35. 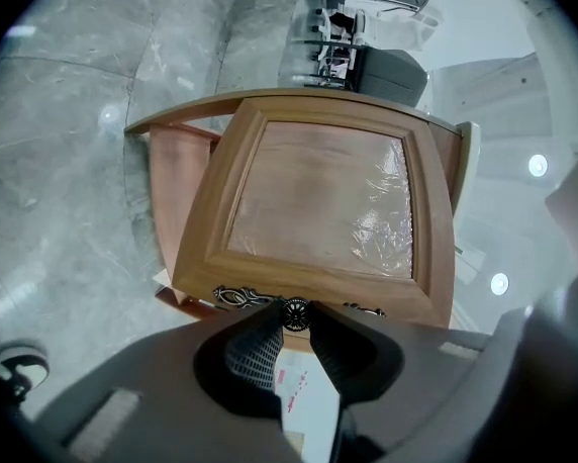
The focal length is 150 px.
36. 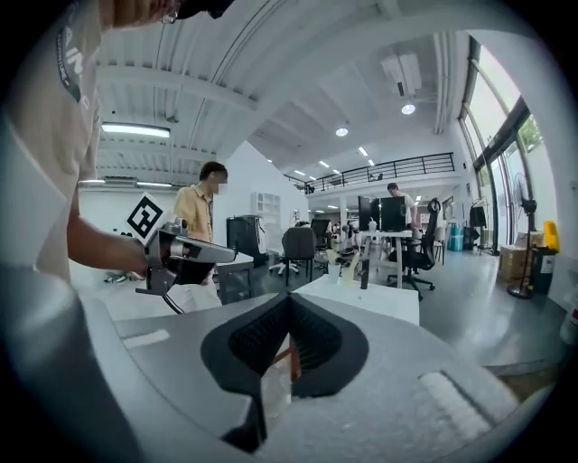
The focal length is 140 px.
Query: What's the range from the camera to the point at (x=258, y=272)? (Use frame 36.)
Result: 2.417 m
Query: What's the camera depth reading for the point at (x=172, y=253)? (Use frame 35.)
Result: 0.406 m
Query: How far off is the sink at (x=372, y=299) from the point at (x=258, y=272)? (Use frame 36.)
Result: 2.168 m
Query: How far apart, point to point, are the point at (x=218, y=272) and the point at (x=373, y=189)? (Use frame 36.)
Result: 6.395 m
